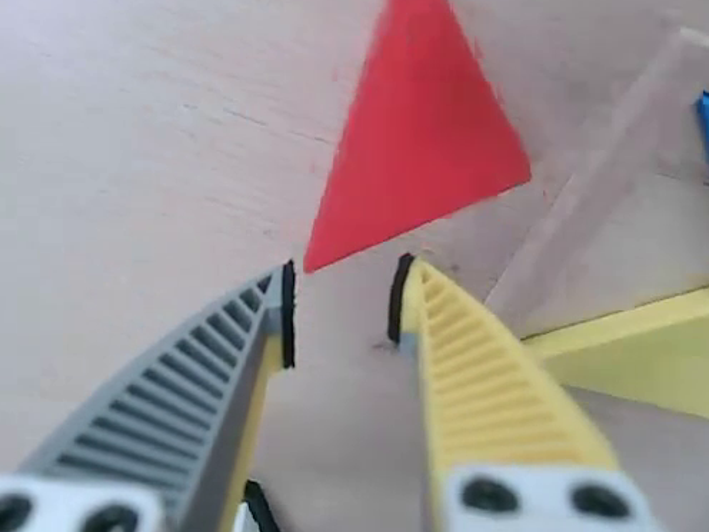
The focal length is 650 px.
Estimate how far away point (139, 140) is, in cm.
16.7
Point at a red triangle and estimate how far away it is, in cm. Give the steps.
Pixel: (430, 146)
Endpoints: (353, 102), (526, 157)
Apparent size = sqrt((526 - 353)^2 + (157 - 102)^2) = 182 px
Physical size ≈ 4.4 cm
Distance from the camera = focal length * physical size / apparent size = 650 * 4.4 / 182 = 15.7 cm
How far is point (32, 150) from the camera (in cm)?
17.1
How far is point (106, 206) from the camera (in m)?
0.180
